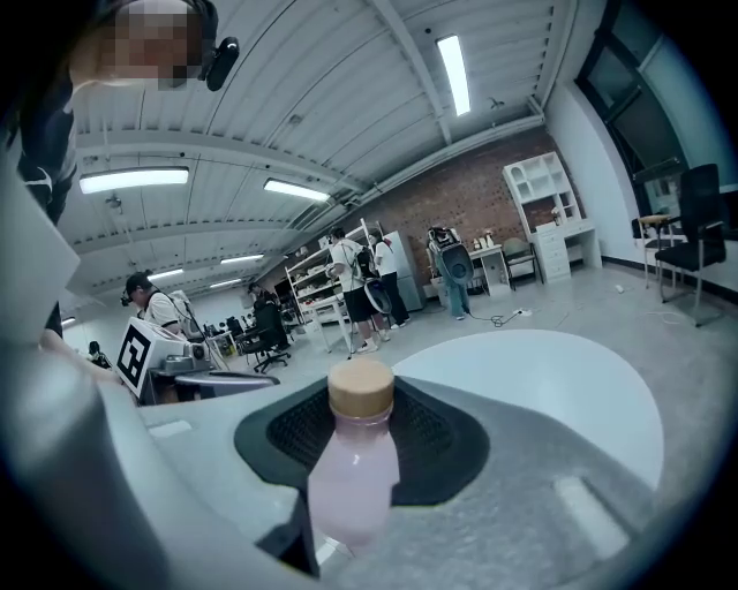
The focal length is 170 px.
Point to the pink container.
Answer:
[351,474]

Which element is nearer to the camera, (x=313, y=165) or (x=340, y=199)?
(x=313, y=165)

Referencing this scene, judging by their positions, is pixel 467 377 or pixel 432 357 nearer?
pixel 467 377

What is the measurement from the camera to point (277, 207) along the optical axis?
3182 mm

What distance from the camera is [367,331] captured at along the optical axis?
207.6 centimetres

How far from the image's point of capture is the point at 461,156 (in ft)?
8.183

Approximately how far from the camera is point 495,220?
2.535 metres

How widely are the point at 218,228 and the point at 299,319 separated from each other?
3.404 metres

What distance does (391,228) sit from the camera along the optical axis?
3.587 metres

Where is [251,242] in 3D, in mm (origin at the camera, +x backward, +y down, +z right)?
(-4207, -1341, -3138)

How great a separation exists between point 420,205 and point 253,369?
440.8 cm

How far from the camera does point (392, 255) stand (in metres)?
2.609

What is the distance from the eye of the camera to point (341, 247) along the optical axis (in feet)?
6.634

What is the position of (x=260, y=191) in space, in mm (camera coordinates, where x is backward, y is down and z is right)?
(-2447, -1680, -1792)

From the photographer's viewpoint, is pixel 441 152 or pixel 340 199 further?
pixel 340 199

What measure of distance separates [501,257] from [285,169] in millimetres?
3681

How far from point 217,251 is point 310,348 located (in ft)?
11.955

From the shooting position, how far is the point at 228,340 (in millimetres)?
4829
